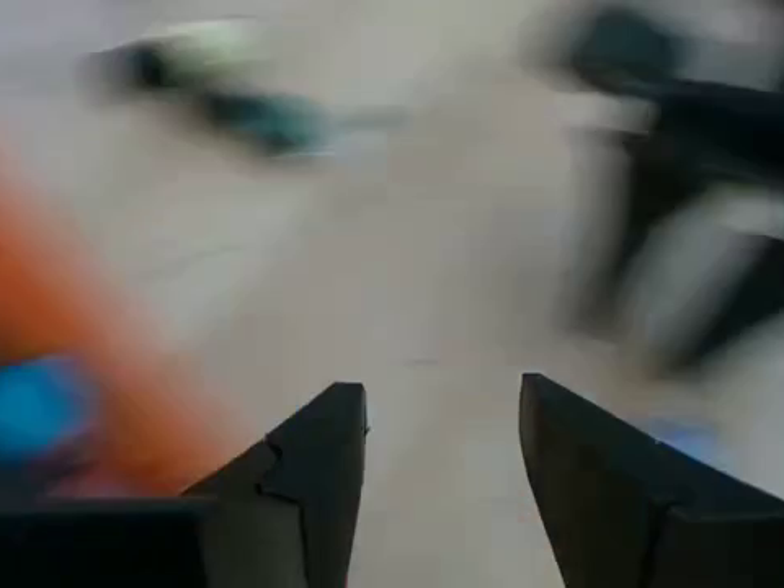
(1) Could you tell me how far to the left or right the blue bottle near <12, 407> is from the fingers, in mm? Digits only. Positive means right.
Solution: -111
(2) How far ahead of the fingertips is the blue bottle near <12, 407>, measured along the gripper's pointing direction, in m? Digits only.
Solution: 0.024
